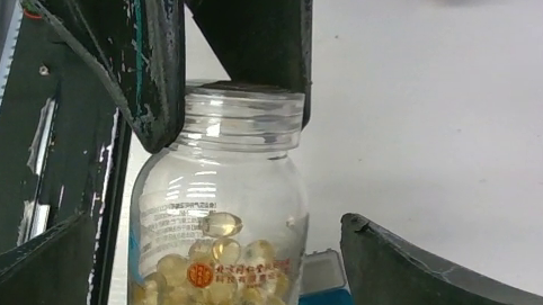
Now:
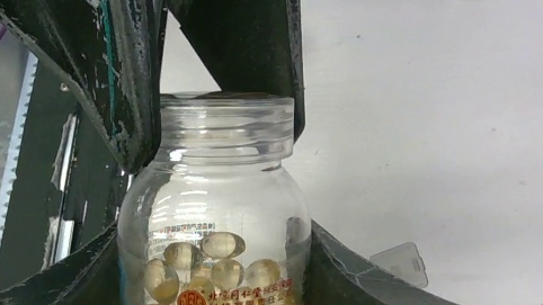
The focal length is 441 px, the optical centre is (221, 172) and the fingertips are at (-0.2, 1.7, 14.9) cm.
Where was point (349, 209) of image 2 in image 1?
[322, 201]
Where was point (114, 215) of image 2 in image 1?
[91, 200]
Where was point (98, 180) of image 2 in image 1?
[76, 165]
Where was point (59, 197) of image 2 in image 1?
[34, 181]
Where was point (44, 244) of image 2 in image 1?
[18, 228]
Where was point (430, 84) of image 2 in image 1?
[402, 86]
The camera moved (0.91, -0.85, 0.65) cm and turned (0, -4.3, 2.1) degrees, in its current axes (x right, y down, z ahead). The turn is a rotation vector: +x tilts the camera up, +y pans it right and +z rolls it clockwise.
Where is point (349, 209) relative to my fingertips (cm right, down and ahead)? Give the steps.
In image 1: (322, 201)
Lens distortion: small
With the camera's turn undone = (322, 201) rotated by (0, 4.3, -2.1) degrees = (359, 197)
Parallax in y = 197 - 209 = -12 px
Pixels from centre = 197 - 172 = 25 px
Depth = (focal length * move down - pixels from centre * move ahead) / parallax = (441 * (-0.85) - 25 * 0.65) / (-12) = (-374.85 - 16.25) / (-12) = -391.1 / (-12) = 32.6 cm
Right of the camera = (x - centre x) * depth / focal length = (349 - 221) * 32.6 / 441 = 9.5 cm
Down from the camera = (y - centre y) * depth / focal length = (209 - 172) * 32.6 / 441 = 2.7 cm
Offset = (right, down, depth) - fingertips = (9.5, 2.7, 32.6) - (-0.2, 1.7, 14.9) = (9.7, 1.0, 17.7) cm
Would closing now pinch that exact spot? no
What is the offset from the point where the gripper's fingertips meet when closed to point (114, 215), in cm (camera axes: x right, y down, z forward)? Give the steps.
In image 1: (91, 200)
Lens distortion: small
With the camera's turn undone = (91, 200) rotated by (0, 4.3, -2.1) degrees = (127, 204)
Parallax in x = 127 - 114 = 13 px
Pixels from centre = 127 - 221 = -94 px
Depth = (focal length * move right - pixels from centre * move ahead) / parallax = (441 * 0.91 - (-94) * 0.65) / 13 = (401.31 - (-61.1)) / 13 = 462.41 / 13 = 35.6 cm
Right of the camera = (x - centre x) * depth / focal length = (114 - 221) * 35.6 / 441 = -8.6 cm
Down from the camera = (y - centre y) * depth / focal length = (215 - 172) * 35.6 / 441 = 3.5 cm
Offset = (right, down, depth) - fingertips = (-8.6, 3.5, 35.6) - (-0.2, 1.7, 14.9) = (-8.4, 1.8, 20.7) cm
Would closing now pinch that exact spot? no
